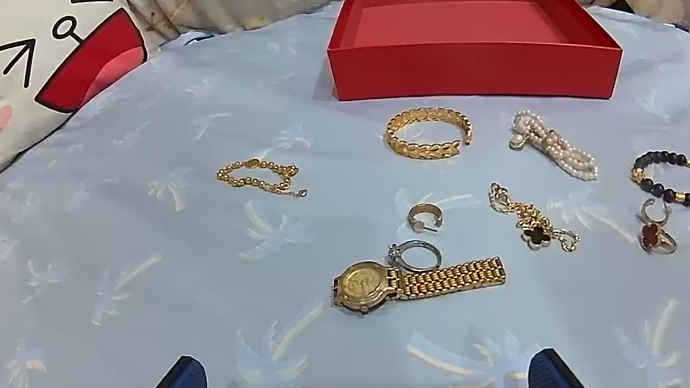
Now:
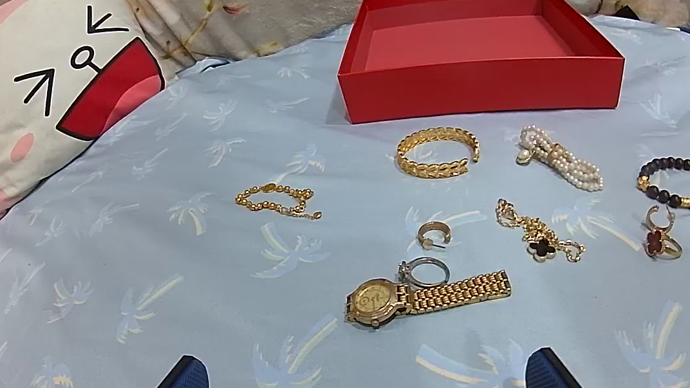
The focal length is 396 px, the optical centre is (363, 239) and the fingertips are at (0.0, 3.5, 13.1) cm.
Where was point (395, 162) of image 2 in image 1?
[384, 141]
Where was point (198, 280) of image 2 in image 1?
[179, 260]
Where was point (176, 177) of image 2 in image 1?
[156, 151]
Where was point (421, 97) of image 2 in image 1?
[413, 76]
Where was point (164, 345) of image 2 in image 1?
[143, 329]
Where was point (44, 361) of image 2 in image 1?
[17, 344]
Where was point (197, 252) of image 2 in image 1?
[178, 230]
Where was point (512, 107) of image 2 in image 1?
[505, 92]
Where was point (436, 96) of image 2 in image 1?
[427, 76]
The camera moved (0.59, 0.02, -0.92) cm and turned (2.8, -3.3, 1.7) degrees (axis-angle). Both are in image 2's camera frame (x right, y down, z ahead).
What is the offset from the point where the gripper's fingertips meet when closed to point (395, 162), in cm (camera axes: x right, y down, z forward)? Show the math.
Match in image 1: (384, 141)
Lens distortion: small
With the camera's turn undone = (384, 141) rotated by (-2.8, 3.3, -1.7) degrees = (404, 160)
Parallax in x = 404 - 395 = 9 px, too small to triangulate
Estimated depth ≈ 27.2 cm
Right of the camera = (x - centre x) × depth / focal length = (395 - 363) × 27.2 / 396 = 2.2 cm
Down from the camera = (y - centre y) × depth / focal length = (162 - 239) × 27.2 / 396 = -5.3 cm
From the fingertips = (right, down, depth) - fingertips = (2.2, -5.3, 27.2) - (0.0, 3.5, 13.1) = (2.2, -8.8, 14.1) cm
Between the fingers? no
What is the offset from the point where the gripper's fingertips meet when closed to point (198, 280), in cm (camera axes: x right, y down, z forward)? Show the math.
Match in image 1: (179, 260)
Lens distortion: too large to triangulate
Estimated depth ≈ 21.1 cm
Right of the camera ≈ -9.4 cm
Down from the camera ≈ 2.3 cm
From the fingertips = (right, down, depth) - fingertips = (-9.4, 2.3, 21.1) - (0.0, 3.5, 13.1) = (-9.4, -1.2, 8.0) cm
Between the fingers? no
